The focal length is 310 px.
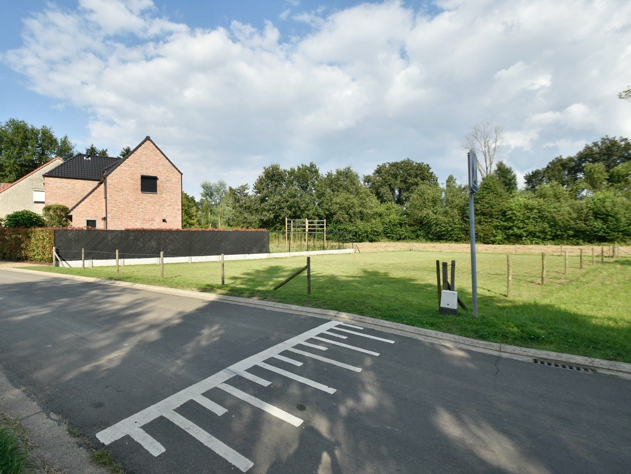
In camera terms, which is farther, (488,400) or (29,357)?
(29,357)

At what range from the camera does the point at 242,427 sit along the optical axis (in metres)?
2.96

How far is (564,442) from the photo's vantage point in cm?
295

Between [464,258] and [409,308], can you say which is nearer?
[409,308]

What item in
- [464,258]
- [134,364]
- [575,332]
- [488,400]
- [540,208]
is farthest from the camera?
[540,208]

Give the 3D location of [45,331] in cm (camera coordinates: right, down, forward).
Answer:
(-508, 177, 563)

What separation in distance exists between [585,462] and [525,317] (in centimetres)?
486

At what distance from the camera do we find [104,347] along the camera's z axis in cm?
490

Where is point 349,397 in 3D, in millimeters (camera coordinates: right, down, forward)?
(373, 1824, 3588)

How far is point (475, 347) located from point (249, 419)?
4.00 meters

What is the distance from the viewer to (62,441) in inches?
105

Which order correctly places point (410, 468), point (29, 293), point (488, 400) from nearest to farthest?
point (410, 468) < point (488, 400) < point (29, 293)

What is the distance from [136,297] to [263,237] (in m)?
17.0

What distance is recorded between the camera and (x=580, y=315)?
7.19 meters

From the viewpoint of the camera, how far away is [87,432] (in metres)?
2.80

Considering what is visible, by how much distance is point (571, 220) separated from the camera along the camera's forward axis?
32655mm

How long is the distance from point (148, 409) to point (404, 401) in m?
2.75

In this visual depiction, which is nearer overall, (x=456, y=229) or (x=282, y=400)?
(x=282, y=400)

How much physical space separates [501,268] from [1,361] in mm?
19277

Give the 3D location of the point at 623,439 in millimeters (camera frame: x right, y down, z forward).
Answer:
(2807, 1847, 3015)

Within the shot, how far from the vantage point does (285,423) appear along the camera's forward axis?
9.99 feet

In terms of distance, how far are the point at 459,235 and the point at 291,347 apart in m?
39.6

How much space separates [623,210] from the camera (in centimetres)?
3034
